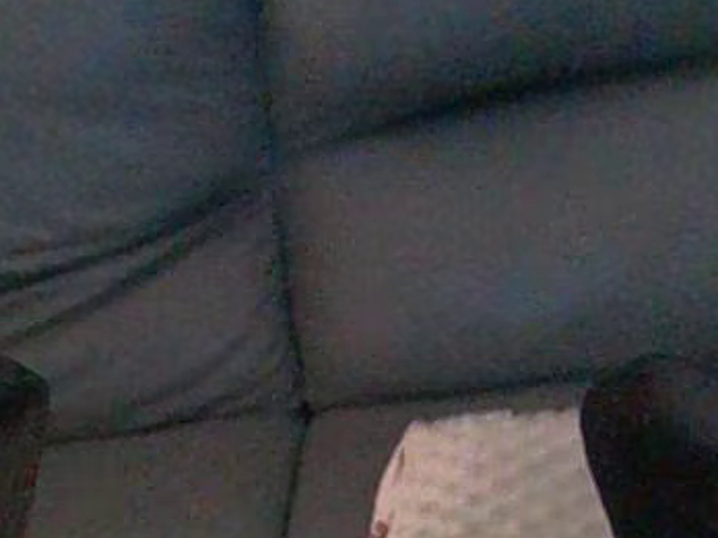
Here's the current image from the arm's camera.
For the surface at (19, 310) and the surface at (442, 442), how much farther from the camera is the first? Just about 7.8 inches.
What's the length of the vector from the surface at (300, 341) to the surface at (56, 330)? About 8.5 inches, straight-line.
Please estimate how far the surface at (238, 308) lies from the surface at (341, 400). Looks like 4.9 inches.
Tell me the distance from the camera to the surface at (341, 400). Its depth is about 28.7 inches.
